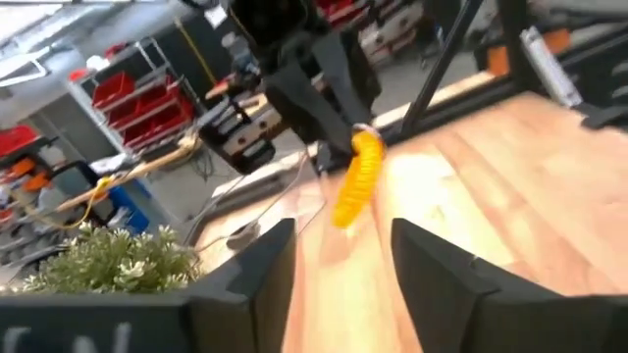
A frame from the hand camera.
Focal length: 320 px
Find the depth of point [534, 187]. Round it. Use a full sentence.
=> The z-distance from the camera to point [534, 187] is 40 cm.
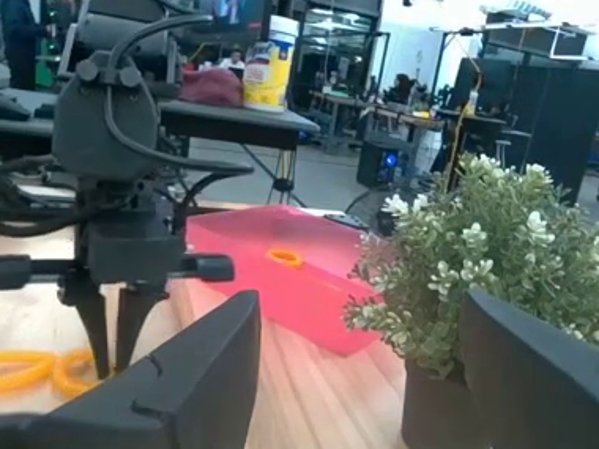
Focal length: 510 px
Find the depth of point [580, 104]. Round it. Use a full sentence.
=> The z-distance from the camera to point [580, 104] is 504 cm.
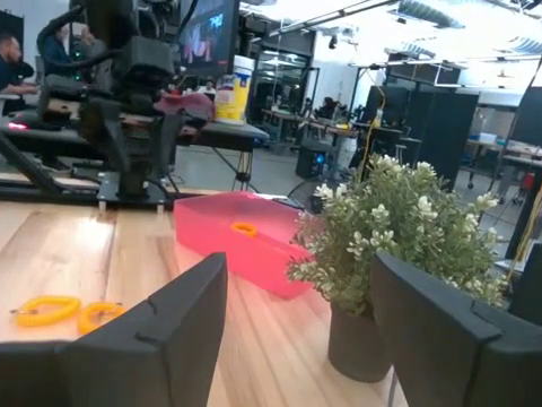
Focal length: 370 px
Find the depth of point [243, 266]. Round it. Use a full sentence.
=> The z-distance from the camera to point [243, 266] is 53 cm.
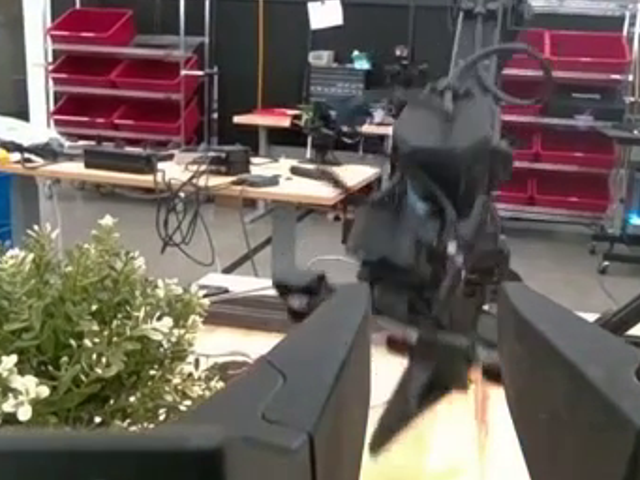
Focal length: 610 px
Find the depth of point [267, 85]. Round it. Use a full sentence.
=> The z-distance from the camera to point [267, 85] is 513 cm.
